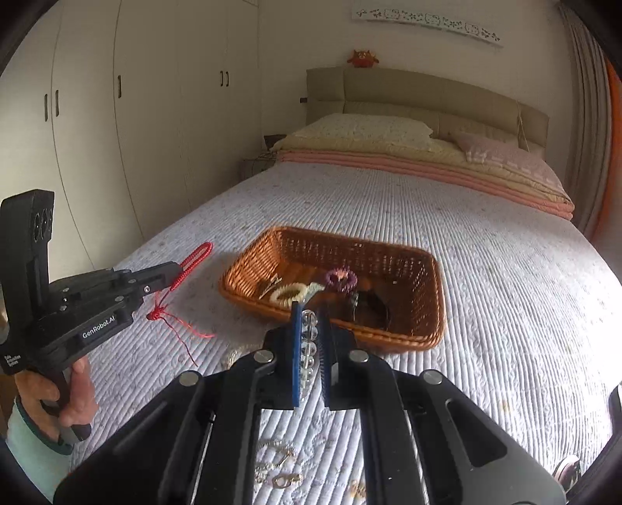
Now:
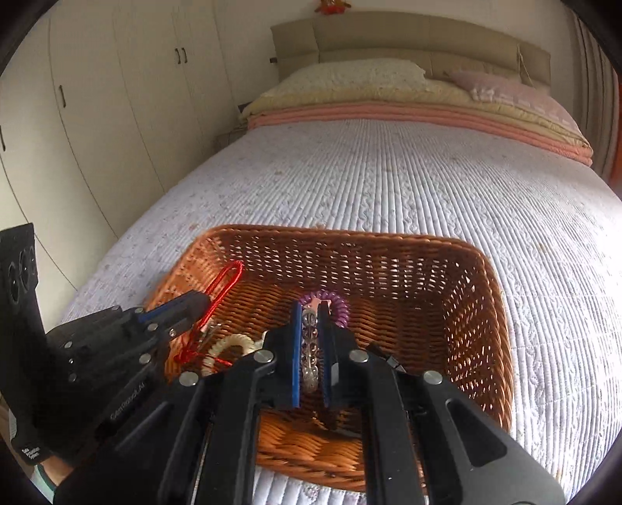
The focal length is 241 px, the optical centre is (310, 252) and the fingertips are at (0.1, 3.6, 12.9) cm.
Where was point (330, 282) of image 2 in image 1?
[346, 266]
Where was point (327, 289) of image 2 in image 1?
[343, 271]
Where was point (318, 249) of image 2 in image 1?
[341, 246]
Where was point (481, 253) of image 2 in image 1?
[434, 259]
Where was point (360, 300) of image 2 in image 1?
[363, 278]
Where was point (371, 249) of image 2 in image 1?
[372, 249]
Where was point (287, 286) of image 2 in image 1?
[319, 266]
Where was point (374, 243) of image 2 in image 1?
[374, 245]
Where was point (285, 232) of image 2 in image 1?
[324, 234]
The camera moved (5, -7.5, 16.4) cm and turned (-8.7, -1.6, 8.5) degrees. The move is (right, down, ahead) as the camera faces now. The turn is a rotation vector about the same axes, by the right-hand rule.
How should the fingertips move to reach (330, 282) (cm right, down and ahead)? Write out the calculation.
Same point in image 1: (346, 266)
Lens distortion: small
Corrected for the turn = (346, 266) rotated by (8.7, 1.6, -8.5) degrees = (352, 223)
Shift in y = 223 − 282 = -59 px
Pixels from centre = 223 − 252 = -29 px
Depth = (focal length × move down − pixels from centre × move ahead) / shift = (241 × (-7.5) − (-29) × 16.4) / (-59) = (-1807.5 − (-475.6)) / (-59) = -1331.9 / (-59) = 22.6 cm
Right of the camera = (x − centre x) × depth / focal length = (330 − 310) × 22.6 / 241 = 1.9 cm
Down from the camera = (y − centre y) × depth / focal length = (282 − 252) × 22.6 / 241 = 2.8 cm
From the fingertips = (right, down, depth) − fingertips = (1.9, 2.8, 22.6) − (0.1, 3.6, 12.9) = (1.8, -0.8, 9.7) cm
Would closing now pinch that exact spot? no
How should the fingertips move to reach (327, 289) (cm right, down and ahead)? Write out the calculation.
Same point in image 1: (343, 271)
Lens distortion: small
Corrected for the turn = (343, 271) rotated by (8.7, 1.6, -8.5) degrees = (350, 229)
Shift in y = 229 − 289 = -60 px
Pixels from centre = 229 − 252 = -23 px
Depth = (focal length × move down − pixels from centre × move ahead) / shift = (241 × (-7.5) − (-23) × 16.4) / (-60) = (-1807.5 − (-377.2)) / (-60) = -1430.3 / (-60) = 23.8 cm
Right of the camera = (x − centre x) × depth / focal length = (327 − 310) × 23.8 / 241 = 1.7 cm
Down from the camera = (y − centre y) × depth / focal length = (289 − 252) × 23.8 / 241 = 3.7 cm
From the fingertips = (right, down, depth) − fingertips = (1.7, 3.7, 23.8) − (0.1, 3.6, 12.9) = (1.6, 0.1, 10.9) cm
Would closing now pinch that exact spot? no
